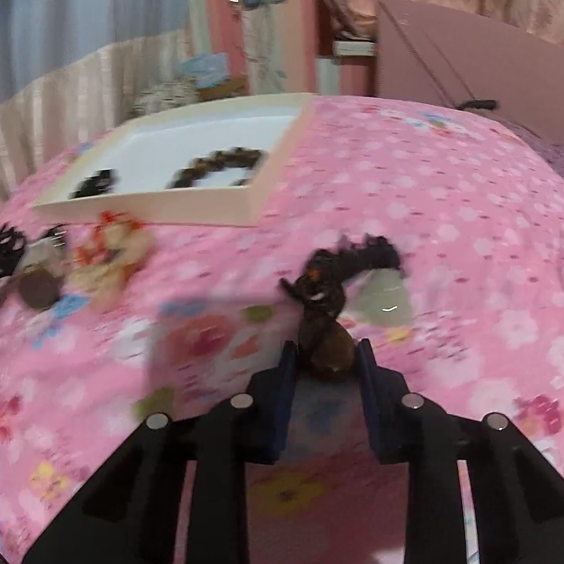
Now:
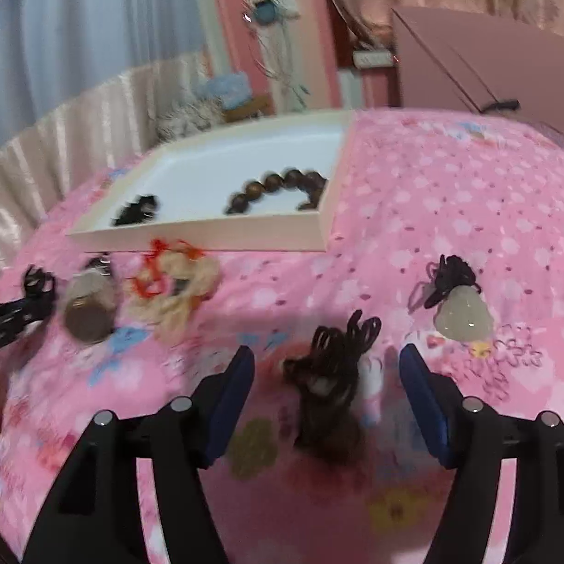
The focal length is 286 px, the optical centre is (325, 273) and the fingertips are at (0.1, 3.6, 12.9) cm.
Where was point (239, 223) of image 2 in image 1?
[175, 197]
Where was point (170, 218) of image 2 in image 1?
[121, 191]
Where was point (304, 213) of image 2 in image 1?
[233, 188]
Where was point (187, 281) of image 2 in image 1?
[121, 251]
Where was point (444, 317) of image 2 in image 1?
[359, 300]
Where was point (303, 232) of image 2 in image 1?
[233, 207]
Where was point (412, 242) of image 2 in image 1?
[340, 222]
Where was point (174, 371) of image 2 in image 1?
[101, 337]
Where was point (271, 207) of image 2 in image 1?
[210, 183]
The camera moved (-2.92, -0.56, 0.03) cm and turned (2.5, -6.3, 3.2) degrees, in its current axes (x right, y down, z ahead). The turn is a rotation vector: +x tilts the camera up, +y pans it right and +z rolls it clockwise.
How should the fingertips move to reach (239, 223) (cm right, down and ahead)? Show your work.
In image 1: (175, 197)
Lens distortion: too large to triangulate
Depth ≈ 18.8 cm
Right of the camera ≈ -5.9 cm
Down from the camera ≈ -3.4 cm
From the fingertips = (right, down, depth) − fingertips = (-5.9, -3.4, 18.8) − (0.1, 3.6, 12.9) = (-6.0, -7.0, 5.9) cm
Between the fingers? no
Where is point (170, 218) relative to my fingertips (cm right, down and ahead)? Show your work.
In image 1: (121, 191)
Lens distortion: too large to triangulate
Depth ≈ 27.0 cm
Right of the camera ≈ -16.6 cm
Down from the camera ≈ -5.9 cm
From the fingertips = (right, down, depth) − fingertips = (-16.6, -5.9, 27.0) − (0.1, 3.6, 12.9) = (-16.7, -9.5, 14.1) cm
Between the fingers? no
